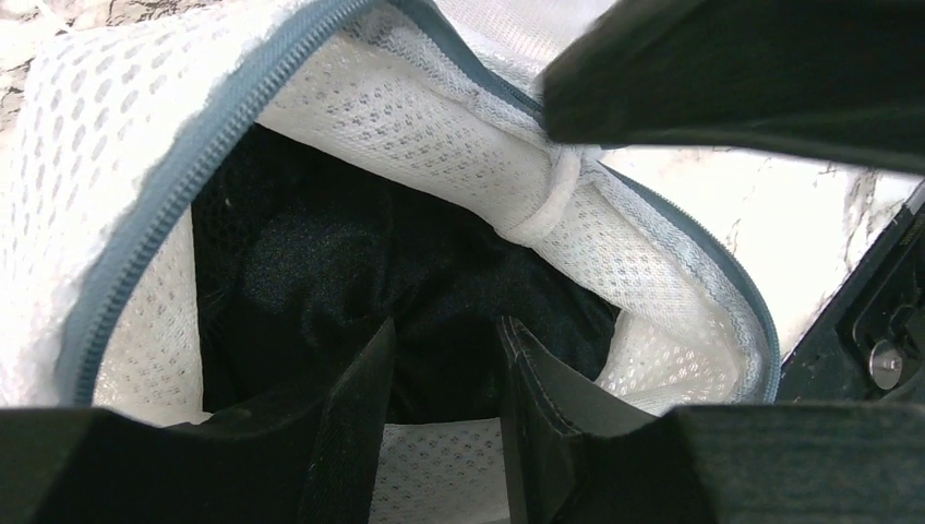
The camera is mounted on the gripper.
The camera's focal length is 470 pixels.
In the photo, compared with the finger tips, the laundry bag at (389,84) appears higher.
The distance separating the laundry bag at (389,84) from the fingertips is 7.3 centimetres.
